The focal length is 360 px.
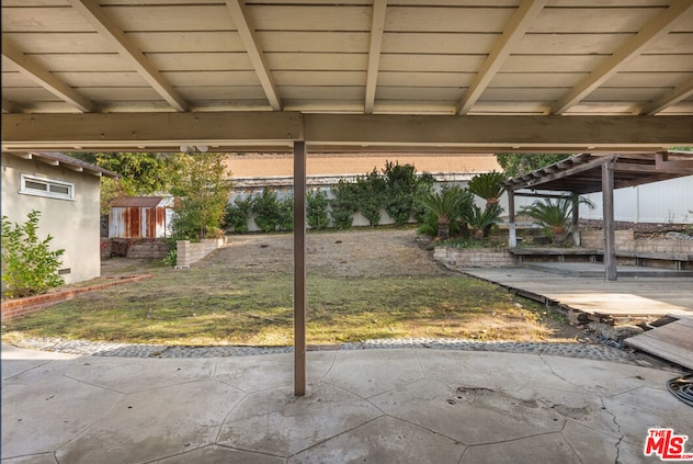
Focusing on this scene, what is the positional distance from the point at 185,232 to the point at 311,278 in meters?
5.05

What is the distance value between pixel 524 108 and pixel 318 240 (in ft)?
32.7

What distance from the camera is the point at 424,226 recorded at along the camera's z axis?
11313 mm

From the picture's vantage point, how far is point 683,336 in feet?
11.3

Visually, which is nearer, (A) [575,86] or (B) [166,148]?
(A) [575,86]

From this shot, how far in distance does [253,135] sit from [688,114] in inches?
114

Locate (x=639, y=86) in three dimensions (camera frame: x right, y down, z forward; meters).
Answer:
(1.71, -0.85, 2.07)

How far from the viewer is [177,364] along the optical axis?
3119 mm

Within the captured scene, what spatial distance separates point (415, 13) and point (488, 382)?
252 cm

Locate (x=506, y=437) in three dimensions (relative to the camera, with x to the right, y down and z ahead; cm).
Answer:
(89, 115, 199)

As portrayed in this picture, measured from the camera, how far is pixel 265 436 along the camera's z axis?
2023mm

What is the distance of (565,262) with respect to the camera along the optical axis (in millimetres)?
9487

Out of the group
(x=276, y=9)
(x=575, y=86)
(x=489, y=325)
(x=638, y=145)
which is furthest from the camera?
(x=489, y=325)

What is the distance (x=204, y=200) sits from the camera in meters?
10.9

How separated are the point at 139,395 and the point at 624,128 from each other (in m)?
3.81

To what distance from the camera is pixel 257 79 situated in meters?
2.04

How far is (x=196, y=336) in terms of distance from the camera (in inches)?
161

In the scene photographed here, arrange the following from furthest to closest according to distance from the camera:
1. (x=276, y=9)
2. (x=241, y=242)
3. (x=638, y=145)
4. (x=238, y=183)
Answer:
(x=238, y=183), (x=241, y=242), (x=638, y=145), (x=276, y=9)

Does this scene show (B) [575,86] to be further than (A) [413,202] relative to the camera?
No

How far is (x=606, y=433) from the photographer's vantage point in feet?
6.61

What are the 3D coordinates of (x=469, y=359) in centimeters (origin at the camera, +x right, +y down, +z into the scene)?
(110, 114, 317)

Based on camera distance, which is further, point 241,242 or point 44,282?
point 241,242

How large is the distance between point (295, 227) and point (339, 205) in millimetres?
12028
